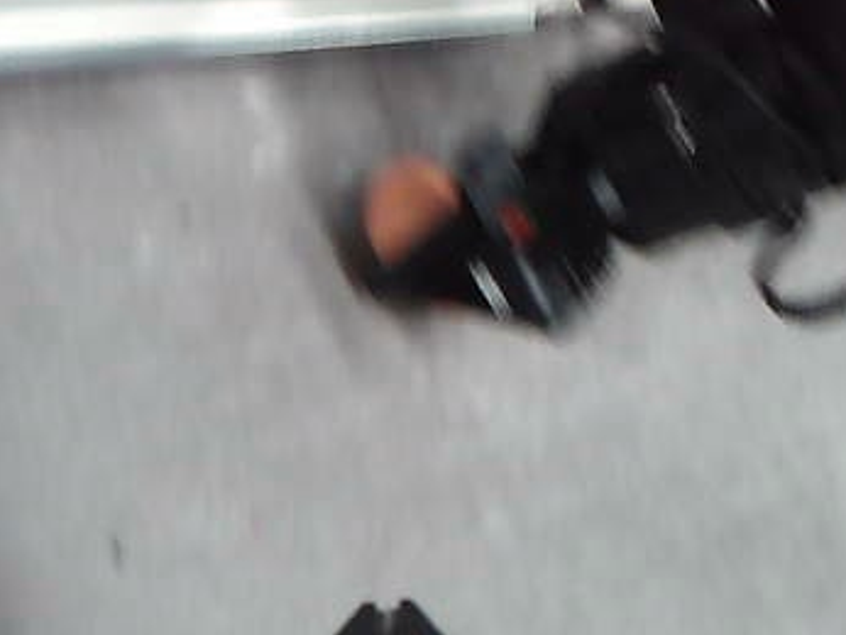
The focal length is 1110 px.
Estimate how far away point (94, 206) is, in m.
0.368
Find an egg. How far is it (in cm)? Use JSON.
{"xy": [414, 211], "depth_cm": 37.9}
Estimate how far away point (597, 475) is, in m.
0.413
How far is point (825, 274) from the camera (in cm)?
53.7
